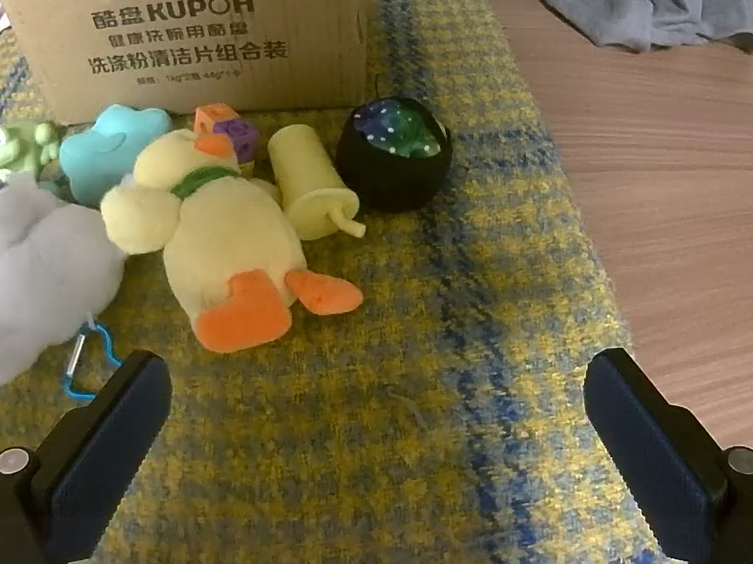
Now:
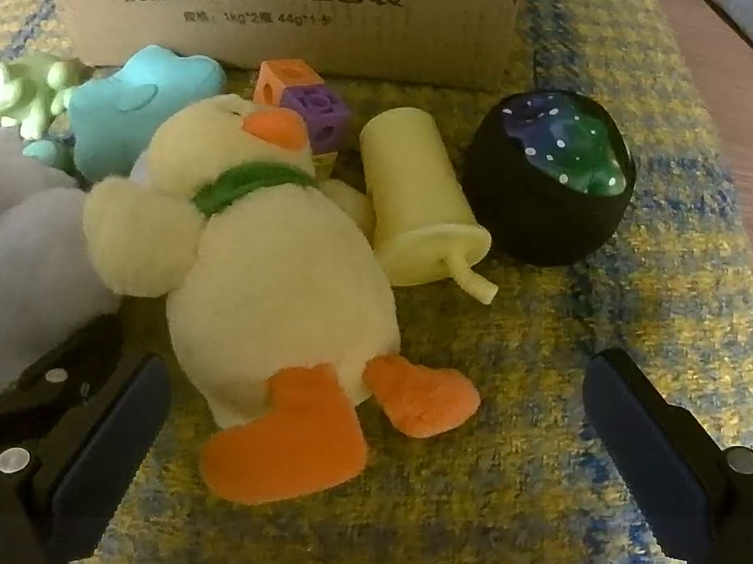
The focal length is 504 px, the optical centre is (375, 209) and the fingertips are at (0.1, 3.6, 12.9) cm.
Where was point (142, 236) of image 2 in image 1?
[145, 213]
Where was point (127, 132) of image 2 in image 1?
[108, 167]
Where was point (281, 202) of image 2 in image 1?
[223, 185]
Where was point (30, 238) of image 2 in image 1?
[60, 235]
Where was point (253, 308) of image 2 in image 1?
[215, 242]
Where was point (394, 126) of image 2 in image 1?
[287, 135]
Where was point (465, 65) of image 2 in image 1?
[335, 91]
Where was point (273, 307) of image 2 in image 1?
[226, 240]
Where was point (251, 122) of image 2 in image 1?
[198, 143]
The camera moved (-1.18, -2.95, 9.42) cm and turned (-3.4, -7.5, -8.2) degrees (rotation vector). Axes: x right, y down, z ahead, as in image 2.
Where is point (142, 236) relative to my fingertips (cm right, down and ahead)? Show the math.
In image 1: (145, 213)
Lens distortion: too large to triangulate
Depth by eye ≈ 11.8 cm
Right of the camera ≈ -5.9 cm
Down from the camera ≈ 0.7 cm
Offset = (right, down, depth) − fingertips = (-5.9, 0.7, 11.8) − (0.1, 3.6, 12.9) = (-6.0, -2.9, -1.1) cm
If I closed now, would that point be between the fingertips? no
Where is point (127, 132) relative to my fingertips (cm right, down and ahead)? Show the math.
In image 1: (108, 167)
Lens distortion: too large to triangulate
Depth by eye ≈ 19.4 cm
Right of the camera ≈ -10.5 cm
Down from the camera ≈ -3.3 cm
Offset = (right, down, depth) − fingertips = (-10.5, -3.3, 19.4) − (0.1, 3.6, 12.9) = (-10.6, -6.9, 6.5) cm
If I closed now, would that point be between the fingertips? no
